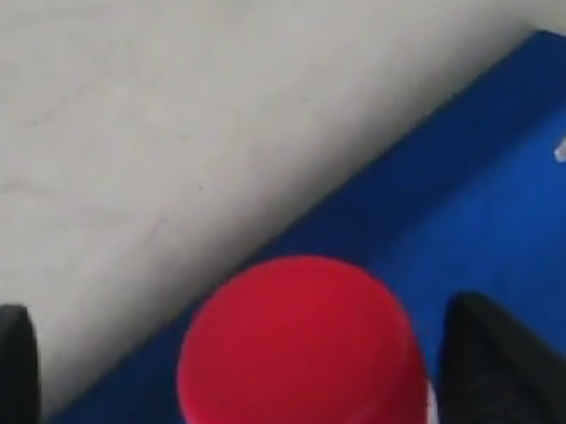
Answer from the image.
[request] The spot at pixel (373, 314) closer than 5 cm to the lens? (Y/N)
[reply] N
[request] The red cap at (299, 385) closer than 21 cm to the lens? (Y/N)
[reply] Y
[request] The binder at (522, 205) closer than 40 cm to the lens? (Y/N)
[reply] Y
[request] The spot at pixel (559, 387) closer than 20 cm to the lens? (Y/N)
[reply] Y
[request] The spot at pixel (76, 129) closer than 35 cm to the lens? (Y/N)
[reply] Y
